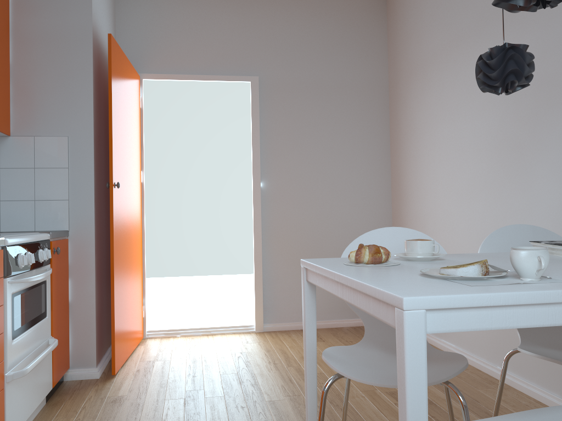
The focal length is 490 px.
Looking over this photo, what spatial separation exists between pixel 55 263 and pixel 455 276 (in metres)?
2.12

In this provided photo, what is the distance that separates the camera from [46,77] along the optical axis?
112 inches

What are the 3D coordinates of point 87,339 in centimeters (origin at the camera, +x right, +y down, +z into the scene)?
(-104, 78, 283)

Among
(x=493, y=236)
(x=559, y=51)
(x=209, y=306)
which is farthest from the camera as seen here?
(x=209, y=306)

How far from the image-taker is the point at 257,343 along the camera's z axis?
3.53 m

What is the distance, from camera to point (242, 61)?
12.9 feet

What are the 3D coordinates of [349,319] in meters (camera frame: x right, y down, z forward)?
(0.68, 0.95, 4.01)

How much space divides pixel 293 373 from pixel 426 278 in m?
1.92

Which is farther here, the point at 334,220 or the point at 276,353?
the point at 334,220

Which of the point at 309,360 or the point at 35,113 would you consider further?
the point at 35,113

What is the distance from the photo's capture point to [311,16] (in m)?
4.04

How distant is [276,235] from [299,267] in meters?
0.32

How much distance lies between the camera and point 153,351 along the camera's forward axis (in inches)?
133

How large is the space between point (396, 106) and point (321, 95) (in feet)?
2.04

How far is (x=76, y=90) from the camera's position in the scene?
286 centimetres

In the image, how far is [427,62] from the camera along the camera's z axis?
3.45 metres

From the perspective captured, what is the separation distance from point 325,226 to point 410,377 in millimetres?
3156

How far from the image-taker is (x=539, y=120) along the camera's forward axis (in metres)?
2.35

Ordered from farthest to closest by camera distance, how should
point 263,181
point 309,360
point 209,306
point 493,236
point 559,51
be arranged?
1. point 209,306
2. point 263,181
3. point 559,51
4. point 493,236
5. point 309,360

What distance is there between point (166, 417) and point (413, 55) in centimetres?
299

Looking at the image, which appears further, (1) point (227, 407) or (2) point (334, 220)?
(2) point (334, 220)

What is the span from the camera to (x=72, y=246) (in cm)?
283

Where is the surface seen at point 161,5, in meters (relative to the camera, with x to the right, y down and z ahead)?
(-0.84, -1.58, 3.86)
